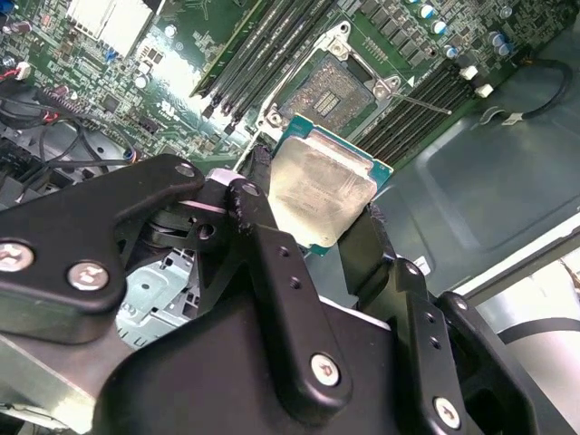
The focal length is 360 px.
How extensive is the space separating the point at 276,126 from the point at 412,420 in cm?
25.2

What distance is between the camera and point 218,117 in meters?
0.29

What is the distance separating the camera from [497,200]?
221 millimetres

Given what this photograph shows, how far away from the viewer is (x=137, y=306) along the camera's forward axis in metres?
0.30

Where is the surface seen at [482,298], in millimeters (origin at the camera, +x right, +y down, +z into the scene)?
(107, 46, 196)

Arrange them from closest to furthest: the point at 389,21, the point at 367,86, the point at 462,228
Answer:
1. the point at 462,228
2. the point at 389,21
3. the point at 367,86

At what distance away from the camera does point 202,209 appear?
0.10 m

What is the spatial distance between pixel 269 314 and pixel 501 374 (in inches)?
2.57

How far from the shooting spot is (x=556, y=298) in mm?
342

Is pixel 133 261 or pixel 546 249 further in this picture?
pixel 546 249

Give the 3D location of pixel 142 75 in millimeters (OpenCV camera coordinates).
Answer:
(-112, -108, 274)

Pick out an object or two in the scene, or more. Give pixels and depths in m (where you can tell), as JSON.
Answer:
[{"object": "thin wire locking lever", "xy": [429, 107]}, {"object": "cpu", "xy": [321, 191], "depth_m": 0.144}]

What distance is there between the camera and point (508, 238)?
0.20 metres

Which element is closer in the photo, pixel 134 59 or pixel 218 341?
pixel 218 341

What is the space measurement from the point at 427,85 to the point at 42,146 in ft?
1.03

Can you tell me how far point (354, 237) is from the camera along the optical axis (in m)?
0.15

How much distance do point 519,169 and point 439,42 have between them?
10.9 cm

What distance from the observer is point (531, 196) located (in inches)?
8.00
